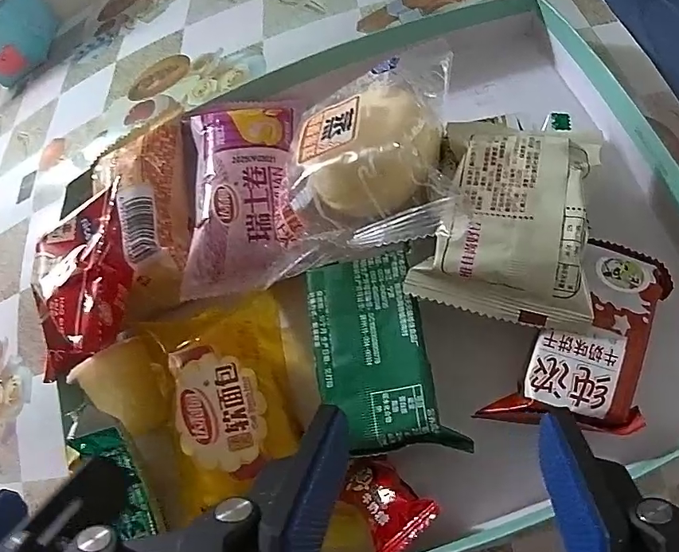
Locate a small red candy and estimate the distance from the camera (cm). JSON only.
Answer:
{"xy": [387, 504], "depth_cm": 15.7}

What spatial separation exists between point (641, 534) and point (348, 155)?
0.15 metres

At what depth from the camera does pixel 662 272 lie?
0.504 ft

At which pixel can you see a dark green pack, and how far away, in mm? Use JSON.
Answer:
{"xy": [375, 357], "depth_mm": 171}

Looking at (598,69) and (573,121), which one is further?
(573,121)

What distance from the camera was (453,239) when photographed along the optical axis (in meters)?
0.16

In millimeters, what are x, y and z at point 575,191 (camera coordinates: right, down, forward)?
(80, -30, 154)

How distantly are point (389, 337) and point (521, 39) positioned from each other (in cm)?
18.5

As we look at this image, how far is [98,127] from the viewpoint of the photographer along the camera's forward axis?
1.049ft

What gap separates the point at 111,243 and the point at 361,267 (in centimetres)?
10.0

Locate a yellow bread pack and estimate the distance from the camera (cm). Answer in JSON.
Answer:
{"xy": [232, 405], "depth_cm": 16.3}

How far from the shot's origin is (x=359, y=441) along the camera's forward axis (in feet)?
0.54

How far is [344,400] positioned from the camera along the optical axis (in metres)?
0.17

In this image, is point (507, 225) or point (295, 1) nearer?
point (507, 225)

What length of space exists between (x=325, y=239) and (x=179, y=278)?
78 mm

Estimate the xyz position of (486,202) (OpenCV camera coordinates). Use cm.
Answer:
(5.1, -2.6, 16.5)

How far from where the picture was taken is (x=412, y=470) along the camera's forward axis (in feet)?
0.58

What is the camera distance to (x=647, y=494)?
147 mm

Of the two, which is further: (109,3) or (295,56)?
(109,3)

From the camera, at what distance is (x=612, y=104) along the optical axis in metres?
0.19
